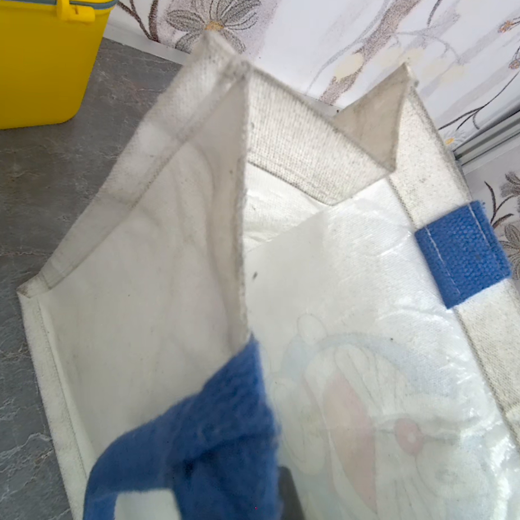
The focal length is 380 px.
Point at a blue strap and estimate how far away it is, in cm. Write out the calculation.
Position in the image: (460, 245)
Endpoints: (444, 215), (480, 290)
Size in the image = sqrt((480 - 444)^2 + (290 - 215)^2) = 83 px
Real size ≈ 3.9 cm
Distance = focal length * real size / size in the image = 380 * 3.9 / 83 = 17.9 cm
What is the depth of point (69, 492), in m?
0.226
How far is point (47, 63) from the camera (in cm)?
22.7
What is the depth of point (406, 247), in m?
0.194
